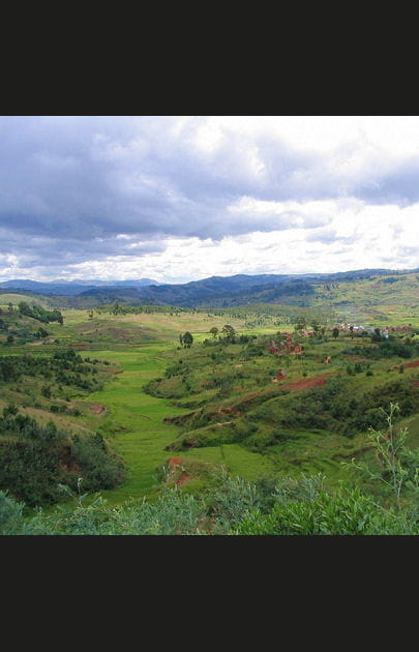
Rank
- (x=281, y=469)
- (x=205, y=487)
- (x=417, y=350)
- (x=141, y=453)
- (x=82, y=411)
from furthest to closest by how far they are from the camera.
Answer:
1. (x=417, y=350)
2. (x=82, y=411)
3. (x=141, y=453)
4. (x=281, y=469)
5. (x=205, y=487)

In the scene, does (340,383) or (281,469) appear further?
(340,383)

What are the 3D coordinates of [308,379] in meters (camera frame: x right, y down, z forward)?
(12.85, 6.89, 48.00)

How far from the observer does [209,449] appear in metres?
37.5

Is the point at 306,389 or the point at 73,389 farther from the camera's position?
the point at 73,389

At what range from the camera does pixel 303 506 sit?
8.45 m

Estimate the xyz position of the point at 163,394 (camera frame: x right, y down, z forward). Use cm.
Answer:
(-859, 1299, 7006)

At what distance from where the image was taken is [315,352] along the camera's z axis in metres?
71.9

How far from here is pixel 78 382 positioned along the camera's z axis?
238 ft

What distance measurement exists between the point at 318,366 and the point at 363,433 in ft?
86.9

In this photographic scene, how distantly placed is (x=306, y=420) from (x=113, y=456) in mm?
19567

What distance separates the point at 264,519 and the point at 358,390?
108 feet

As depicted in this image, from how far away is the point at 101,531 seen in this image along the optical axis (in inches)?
465

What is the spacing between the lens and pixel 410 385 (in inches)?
1344

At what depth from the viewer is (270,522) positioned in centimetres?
843

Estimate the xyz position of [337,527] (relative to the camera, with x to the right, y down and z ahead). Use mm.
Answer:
(2621, 4111, 7582)

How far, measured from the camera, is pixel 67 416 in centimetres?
4719

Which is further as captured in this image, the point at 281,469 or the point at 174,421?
the point at 174,421

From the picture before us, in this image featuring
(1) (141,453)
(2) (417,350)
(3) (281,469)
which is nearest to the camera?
(3) (281,469)

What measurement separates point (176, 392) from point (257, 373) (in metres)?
15.6

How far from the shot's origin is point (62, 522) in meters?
13.0

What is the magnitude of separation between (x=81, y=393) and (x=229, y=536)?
66.7 meters

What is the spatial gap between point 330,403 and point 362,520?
33.1 m
